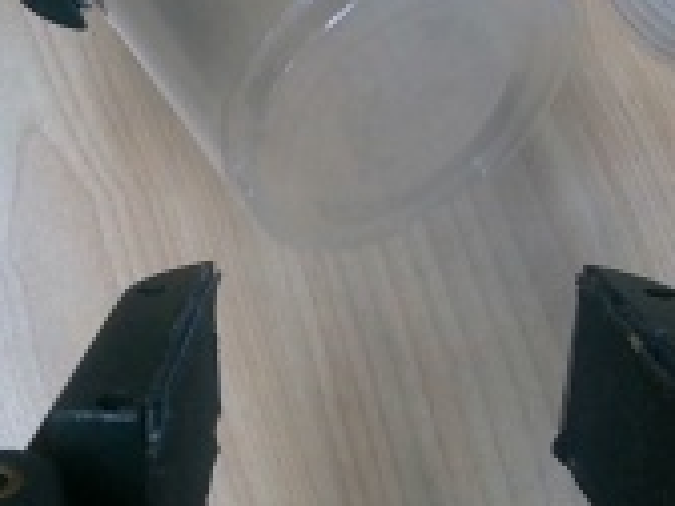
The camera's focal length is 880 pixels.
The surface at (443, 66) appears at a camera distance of 4.6 inches.
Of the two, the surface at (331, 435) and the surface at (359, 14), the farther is the surface at (331, 435).
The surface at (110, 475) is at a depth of 2.8 inches.
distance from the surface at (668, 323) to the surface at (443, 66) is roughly 1.8 inches
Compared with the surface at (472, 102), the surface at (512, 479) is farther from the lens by 3.5 inches.
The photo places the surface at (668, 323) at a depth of 3.5 inches.
